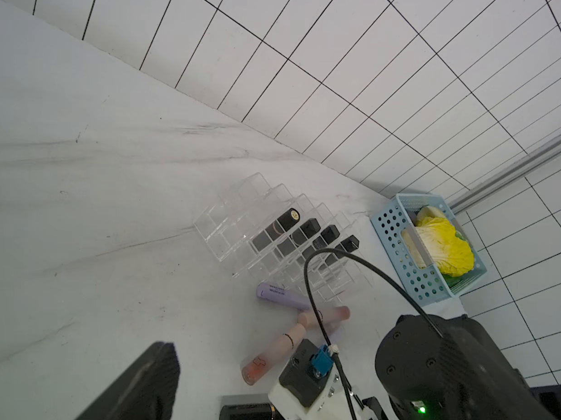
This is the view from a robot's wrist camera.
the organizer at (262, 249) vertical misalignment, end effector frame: Down: 17 cm
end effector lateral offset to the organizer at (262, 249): Left: 4 cm
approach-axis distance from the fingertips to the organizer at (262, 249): 25 cm
